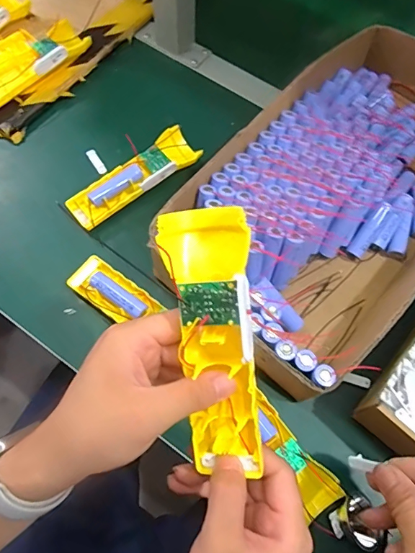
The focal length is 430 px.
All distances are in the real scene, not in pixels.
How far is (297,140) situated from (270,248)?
0.143 m

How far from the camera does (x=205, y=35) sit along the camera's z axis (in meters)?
0.888

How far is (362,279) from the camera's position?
47.1 centimetres

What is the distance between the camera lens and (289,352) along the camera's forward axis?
0.367 meters

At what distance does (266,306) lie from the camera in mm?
382

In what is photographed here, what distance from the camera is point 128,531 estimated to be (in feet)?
1.621

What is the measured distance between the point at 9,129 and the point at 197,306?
16.69 inches

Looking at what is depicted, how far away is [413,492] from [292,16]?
927 mm

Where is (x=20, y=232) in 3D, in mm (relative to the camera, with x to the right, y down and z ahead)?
(-215, -51, 492)

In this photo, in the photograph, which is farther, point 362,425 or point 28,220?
point 28,220

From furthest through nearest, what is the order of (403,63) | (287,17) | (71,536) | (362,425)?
1. (287,17)
2. (403,63)
3. (71,536)
4. (362,425)

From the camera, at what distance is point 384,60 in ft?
1.834

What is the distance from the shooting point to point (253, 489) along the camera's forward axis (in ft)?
0.914

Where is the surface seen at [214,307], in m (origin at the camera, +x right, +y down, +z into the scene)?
(0.004, 0.017, 0.240)

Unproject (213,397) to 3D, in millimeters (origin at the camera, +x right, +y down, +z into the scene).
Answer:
(4, 72, 253)

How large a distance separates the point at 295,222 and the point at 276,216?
0.019m

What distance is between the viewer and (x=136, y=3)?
24.43 inches

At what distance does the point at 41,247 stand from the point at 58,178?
9.6 centimetres

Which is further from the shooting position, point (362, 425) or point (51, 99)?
point (51, 99)

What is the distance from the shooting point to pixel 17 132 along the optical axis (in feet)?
1.747

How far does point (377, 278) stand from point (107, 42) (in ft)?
1.558

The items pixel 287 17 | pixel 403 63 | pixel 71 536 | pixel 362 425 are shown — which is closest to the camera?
pixel 362 425
